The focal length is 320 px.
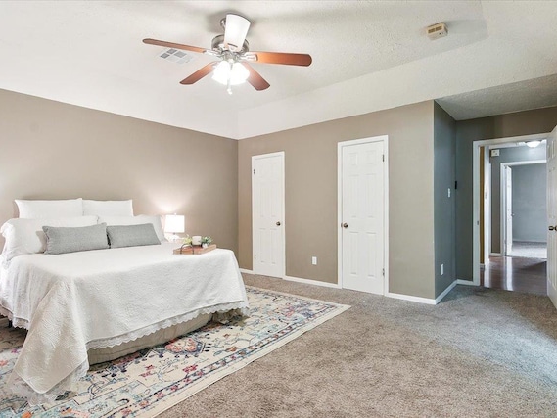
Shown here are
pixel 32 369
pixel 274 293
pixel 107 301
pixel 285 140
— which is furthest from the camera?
pixel 285 140

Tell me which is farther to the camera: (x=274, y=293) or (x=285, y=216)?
(x=285, y=216)

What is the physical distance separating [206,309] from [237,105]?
3.55 metres

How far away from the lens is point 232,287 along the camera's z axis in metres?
3.21

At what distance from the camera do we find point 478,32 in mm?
3015

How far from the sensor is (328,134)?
4848 mm

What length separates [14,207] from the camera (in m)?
3.54

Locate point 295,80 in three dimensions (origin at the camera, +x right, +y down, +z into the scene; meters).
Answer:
(0.22, -1.70, 4.29)

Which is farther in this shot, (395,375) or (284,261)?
(284,261)

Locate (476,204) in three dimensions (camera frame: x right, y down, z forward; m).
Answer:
(3.01, -0.07, 4.86)

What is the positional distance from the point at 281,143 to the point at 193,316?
333 cm

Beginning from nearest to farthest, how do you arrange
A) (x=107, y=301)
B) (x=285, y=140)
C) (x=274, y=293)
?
(x=107, y=301), (x=274, y=293), (x=285, y=140)

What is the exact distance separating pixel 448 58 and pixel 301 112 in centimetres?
213

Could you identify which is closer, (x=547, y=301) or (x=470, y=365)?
(x=470, y=365)

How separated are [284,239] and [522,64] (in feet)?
12.3

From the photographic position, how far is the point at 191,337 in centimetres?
298

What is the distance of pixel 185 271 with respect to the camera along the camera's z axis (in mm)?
2900

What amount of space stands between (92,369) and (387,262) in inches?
134

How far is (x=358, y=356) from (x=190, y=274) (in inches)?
62.8

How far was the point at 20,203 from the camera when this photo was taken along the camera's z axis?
3463mm

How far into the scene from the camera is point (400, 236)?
164 inches

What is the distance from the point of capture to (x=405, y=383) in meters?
2.18

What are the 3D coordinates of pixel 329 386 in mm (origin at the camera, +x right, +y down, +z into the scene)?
(341, 1188, 2161)
